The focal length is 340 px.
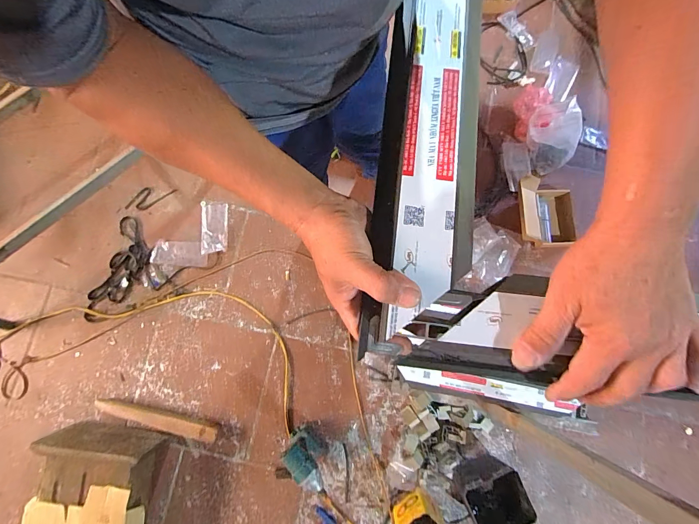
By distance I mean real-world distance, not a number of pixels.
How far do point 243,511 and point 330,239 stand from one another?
1.128 m

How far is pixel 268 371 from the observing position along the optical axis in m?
1.127

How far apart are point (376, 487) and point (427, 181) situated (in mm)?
1078

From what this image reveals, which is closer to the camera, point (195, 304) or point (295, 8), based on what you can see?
point (295, 8)

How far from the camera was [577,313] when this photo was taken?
24.8 cm

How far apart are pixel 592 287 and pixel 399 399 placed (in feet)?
3.158

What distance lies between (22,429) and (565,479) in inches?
67.18

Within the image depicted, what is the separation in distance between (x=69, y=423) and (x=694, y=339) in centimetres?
148.6

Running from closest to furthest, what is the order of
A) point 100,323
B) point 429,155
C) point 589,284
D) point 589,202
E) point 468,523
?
1. point 589,284
2. point 429,155
3. point 468,523
4. point 100,323
5. point 589,202

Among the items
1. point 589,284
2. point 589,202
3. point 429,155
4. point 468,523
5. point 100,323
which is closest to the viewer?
point 589,284

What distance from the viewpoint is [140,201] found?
125.2 cm

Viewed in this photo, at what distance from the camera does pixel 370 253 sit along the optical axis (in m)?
0.295

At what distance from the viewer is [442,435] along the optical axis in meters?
1.057

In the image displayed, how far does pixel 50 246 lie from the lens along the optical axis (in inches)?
47.27

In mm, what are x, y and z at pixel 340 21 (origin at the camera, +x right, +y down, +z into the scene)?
(-7, -193, 276)

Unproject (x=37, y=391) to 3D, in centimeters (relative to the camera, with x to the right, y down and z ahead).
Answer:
(-99.4, 41.4, 110.1)

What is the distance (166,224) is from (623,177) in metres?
1.302

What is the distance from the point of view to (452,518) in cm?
104.7

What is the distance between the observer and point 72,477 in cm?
94.1

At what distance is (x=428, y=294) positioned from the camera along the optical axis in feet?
0.953

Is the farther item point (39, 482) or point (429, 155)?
point (39, 482)

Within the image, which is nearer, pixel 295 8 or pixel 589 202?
pixel 295 8

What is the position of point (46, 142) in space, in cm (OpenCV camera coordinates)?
(-114.2, -45.0, 130.0)
